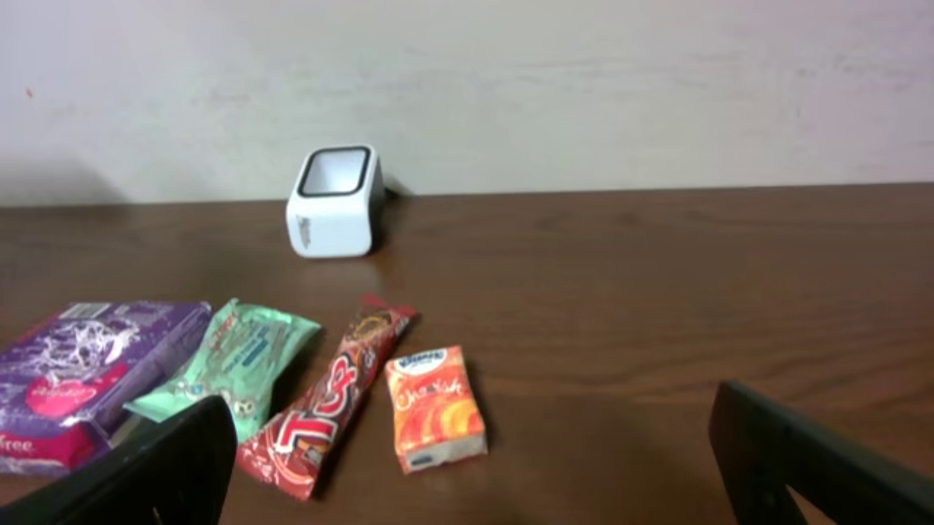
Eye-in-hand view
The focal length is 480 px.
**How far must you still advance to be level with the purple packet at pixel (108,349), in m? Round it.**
0.18 metres

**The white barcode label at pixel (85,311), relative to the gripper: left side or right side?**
left

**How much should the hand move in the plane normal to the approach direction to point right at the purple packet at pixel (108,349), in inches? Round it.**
left 9 inches and down 4 inches

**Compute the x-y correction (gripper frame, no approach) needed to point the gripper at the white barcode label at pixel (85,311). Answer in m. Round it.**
left 0.28 metres and down 0.11 metres

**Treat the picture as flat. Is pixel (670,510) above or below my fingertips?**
below

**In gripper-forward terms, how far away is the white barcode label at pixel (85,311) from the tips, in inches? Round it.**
9 inches

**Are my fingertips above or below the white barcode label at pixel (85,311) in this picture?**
below

